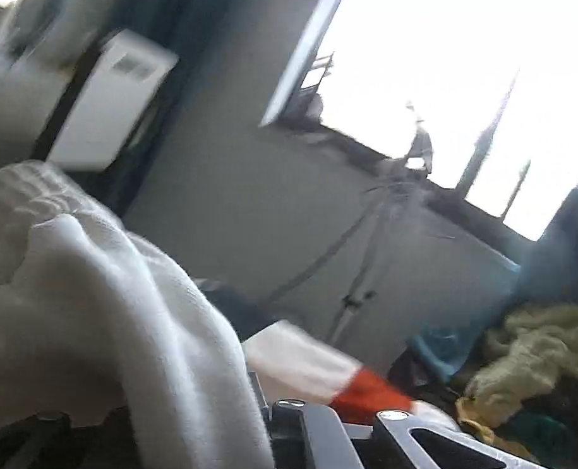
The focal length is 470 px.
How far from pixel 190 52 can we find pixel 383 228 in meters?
0.954

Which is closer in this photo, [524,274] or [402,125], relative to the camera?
[524,274]

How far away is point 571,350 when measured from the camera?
128.5 cm

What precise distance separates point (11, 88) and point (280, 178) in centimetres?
96.5

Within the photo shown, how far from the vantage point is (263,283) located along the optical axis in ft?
5.535

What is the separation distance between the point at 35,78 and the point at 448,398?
1435 mm

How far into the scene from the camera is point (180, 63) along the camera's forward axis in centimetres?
166.3

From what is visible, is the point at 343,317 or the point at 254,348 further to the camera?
the point at 343,317

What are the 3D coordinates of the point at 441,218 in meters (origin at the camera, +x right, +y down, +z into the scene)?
(0.541, -0.063, 1.618)

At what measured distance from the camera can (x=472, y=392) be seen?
119.3 cm

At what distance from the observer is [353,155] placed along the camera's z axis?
5.556 ft

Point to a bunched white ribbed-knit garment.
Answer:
(103, 322)

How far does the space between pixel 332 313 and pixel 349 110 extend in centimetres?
76.7

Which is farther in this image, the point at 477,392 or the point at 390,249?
the point at 390,249

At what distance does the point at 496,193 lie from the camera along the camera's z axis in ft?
5.573

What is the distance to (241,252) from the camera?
170.4 centimetres

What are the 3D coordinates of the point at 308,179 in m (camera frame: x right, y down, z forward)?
(0.071, -0.195, 1.677)

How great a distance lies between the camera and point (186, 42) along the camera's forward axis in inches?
64.70
